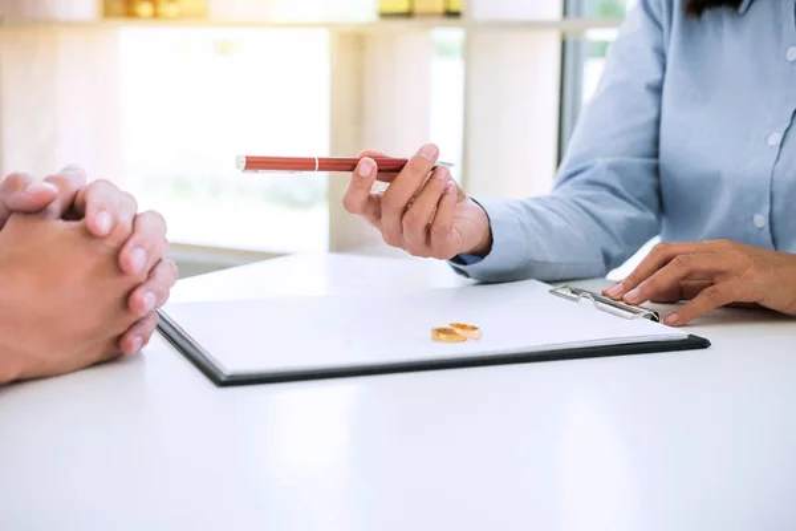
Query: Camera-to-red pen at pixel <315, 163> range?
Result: 0.980 m
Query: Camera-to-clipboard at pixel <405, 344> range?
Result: 0.900 m
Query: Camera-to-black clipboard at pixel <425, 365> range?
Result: 0.873 m
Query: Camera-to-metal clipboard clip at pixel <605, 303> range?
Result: 1.006 m
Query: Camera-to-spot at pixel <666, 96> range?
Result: 1.280 m
